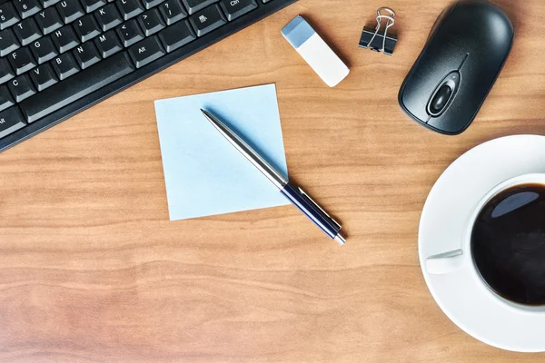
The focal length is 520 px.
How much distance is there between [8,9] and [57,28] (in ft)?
0.17

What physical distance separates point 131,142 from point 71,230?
0.12 meters

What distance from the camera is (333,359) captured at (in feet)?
1.90

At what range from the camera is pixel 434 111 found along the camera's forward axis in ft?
1.77

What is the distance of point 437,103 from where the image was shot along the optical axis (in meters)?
0.54

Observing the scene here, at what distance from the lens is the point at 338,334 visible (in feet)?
1.90

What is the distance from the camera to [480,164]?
551 mm

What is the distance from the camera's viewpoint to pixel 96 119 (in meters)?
0.57

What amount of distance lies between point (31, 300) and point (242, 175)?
0.28m

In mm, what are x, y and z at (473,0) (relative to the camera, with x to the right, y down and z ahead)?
(208, -187, 538)

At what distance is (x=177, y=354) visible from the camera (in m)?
0.59

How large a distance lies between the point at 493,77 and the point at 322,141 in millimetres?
187

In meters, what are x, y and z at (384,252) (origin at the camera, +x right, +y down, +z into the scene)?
(0.12, 0.08, 0.58)

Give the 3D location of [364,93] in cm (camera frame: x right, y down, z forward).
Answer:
(10, -10, 57)

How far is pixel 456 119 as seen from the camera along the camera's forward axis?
54 centimetres

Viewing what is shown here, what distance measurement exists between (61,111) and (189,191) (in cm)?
16

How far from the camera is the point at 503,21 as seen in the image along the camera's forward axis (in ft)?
1.74

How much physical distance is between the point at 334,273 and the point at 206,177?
178 mm
